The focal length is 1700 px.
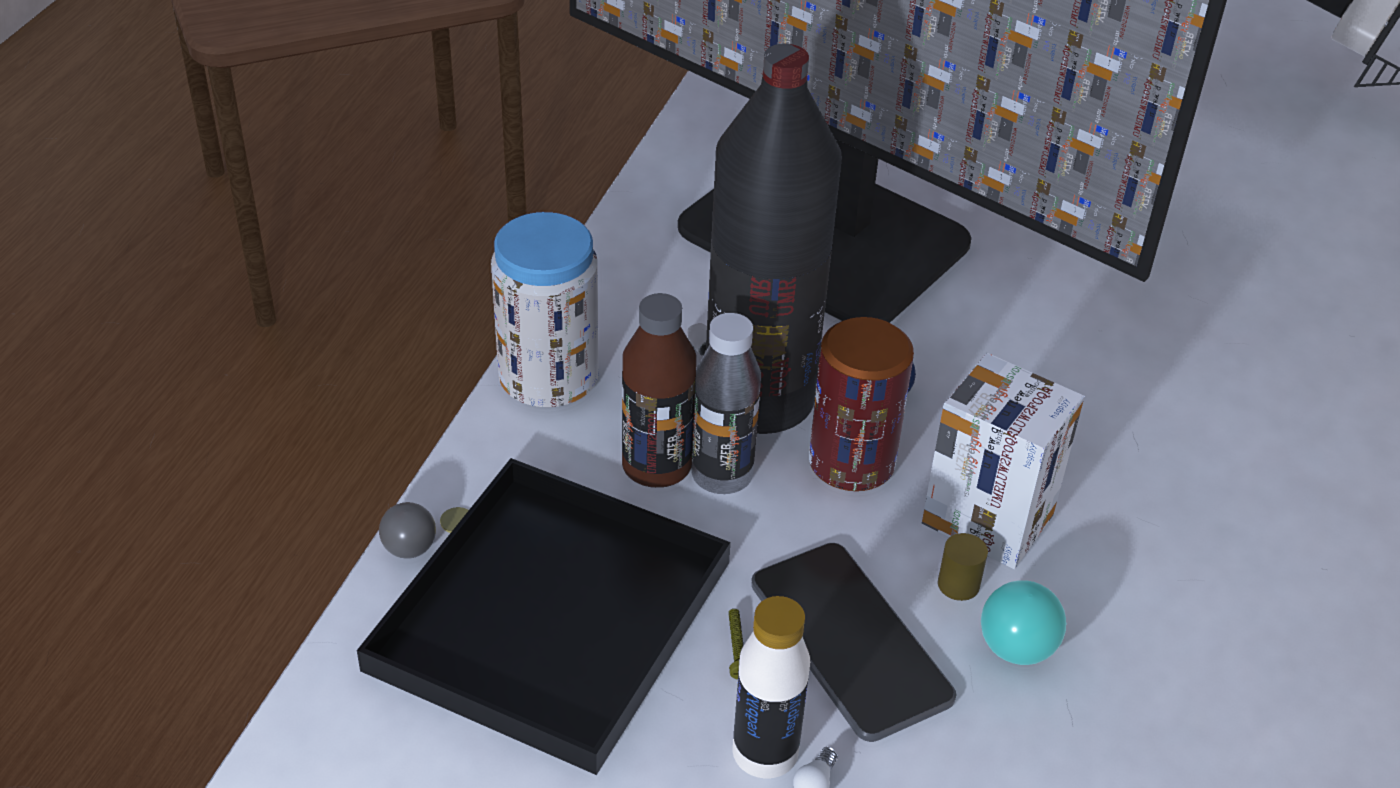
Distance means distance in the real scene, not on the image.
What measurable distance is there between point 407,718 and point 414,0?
1.328 meters

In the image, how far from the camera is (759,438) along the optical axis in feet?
4.284

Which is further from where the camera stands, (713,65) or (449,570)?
(713,65)

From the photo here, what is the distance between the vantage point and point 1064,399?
116.8 cm

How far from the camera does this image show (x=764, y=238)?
117.9 cm

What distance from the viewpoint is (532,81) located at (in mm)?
2903

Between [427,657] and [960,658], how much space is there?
0.362 m

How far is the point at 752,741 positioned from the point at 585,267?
0.380 m

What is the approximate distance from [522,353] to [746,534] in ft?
0.718

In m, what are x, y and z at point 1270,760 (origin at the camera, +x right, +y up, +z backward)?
(0.372, -0.239, -1.106)

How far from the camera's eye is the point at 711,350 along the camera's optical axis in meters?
1.188

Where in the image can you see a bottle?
[771, 690]

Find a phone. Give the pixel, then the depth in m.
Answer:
[858,643], 1.154 m

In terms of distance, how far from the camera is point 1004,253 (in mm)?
1482

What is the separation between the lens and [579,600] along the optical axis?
1180 millimetres

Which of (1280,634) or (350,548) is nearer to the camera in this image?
(1280,634)

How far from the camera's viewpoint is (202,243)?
255.5 cm

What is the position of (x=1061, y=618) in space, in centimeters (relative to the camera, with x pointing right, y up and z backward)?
(24.1, -15.0, -112.9)

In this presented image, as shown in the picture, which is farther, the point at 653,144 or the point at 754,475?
the point at 653,144
